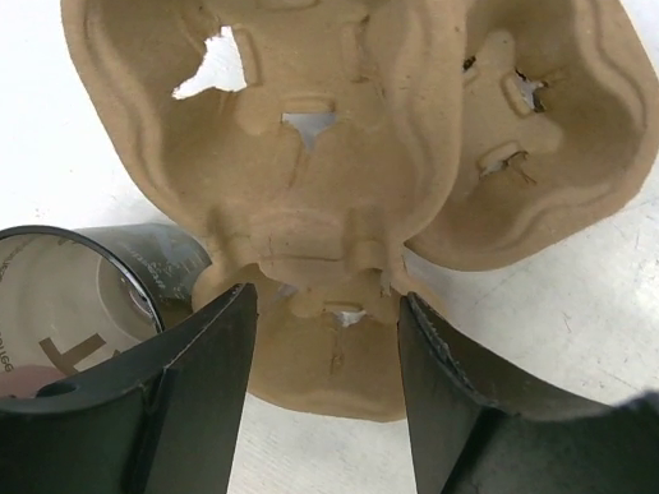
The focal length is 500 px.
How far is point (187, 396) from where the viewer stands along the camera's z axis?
3.52 inches

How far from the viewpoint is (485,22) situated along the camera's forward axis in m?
0.19

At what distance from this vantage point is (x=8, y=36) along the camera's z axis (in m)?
0.26

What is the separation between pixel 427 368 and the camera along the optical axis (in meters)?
0.10

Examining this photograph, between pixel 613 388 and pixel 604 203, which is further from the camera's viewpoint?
pixel 613 388

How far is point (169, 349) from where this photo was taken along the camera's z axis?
9.6 cm

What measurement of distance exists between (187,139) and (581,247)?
18.7 centimetres

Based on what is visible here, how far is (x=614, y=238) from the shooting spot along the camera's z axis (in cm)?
23.6

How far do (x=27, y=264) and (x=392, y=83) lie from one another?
0.17 metres

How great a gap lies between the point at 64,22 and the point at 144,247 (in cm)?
8.9

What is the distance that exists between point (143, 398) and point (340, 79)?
5.37 inches

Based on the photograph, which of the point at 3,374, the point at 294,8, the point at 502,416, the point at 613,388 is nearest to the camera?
the point at 502,416

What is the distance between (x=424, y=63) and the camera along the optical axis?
0.399 ft

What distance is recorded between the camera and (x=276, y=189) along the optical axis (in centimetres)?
17.4

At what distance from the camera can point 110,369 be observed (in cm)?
8.7

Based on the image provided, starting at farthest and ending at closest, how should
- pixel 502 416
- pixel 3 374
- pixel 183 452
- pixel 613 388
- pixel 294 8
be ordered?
pixel 613 388, pixel 3 374, pixel 294 8, pixel 183 452, pixel 502 416

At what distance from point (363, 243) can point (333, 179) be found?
0.079ft

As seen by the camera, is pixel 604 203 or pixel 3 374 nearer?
pixel 604 203

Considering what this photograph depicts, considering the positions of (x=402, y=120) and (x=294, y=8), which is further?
(x=294, y=8)

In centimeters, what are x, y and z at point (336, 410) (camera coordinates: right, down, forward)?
(0.3, 7.7, 23.9)

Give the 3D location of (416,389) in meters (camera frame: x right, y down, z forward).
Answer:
(0.019, 0.031, 0.109)

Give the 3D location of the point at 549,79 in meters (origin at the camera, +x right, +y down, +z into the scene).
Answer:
(0.087, -0.066, 0.194)

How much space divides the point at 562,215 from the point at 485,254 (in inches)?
1.23
